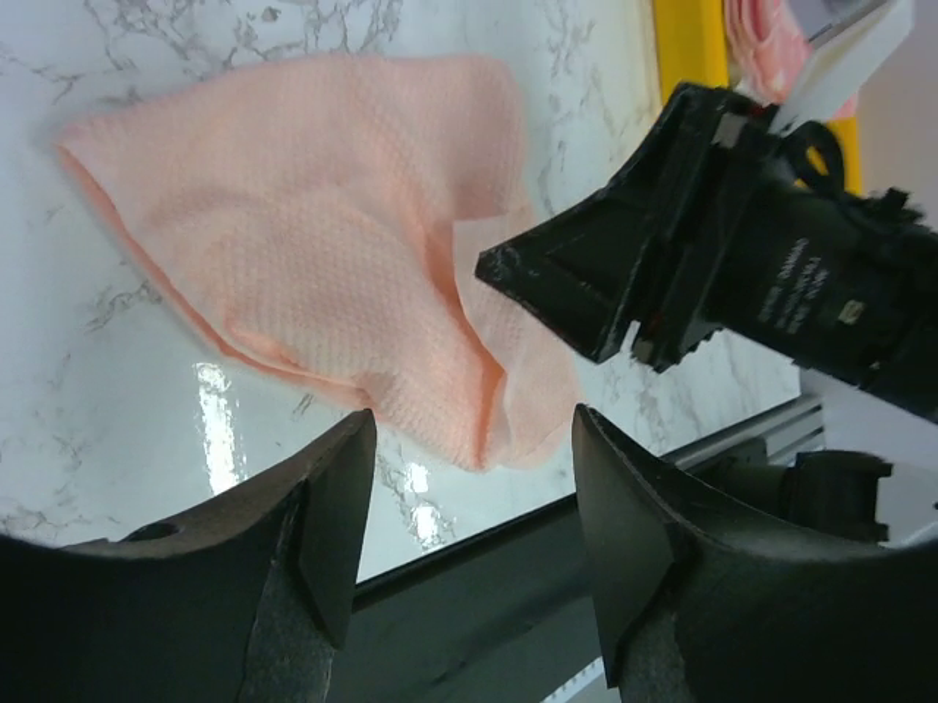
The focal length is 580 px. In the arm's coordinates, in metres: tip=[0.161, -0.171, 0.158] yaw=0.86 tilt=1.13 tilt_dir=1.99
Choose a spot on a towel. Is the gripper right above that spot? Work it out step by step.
Towel: pixel (311, 204)
Spot straight below the gripper: (250, 415)
Offset right in the picture ≈ 0.018 m
Offset up in the picture ≈ 0.097 m
Picture right, in the arm's axes = (cos(yaw), sin(yaw)) = (cos(0.86), sin(0.86)) = (0.652, 0.758)
Picture up, in the arm's axes = (-sin(yaw), cos(yaw)) = (-0.758, 0.652)
Move = offset right × picture right + offset up × picture up = 0.018 × (0.652, 0.758) + 0.097 × (-0.758, 0.652) = (-0.062, 0.077) m
Target = tip + move = (0.161, -0.171) + (-0.062, 0.077) = (0.099, -0.094) m
Length of the move = √((-0.062)² + 0.077²) = 0.099 m
Lined up (within 0.02 m)? 0.099 ≥ 0.02, so no
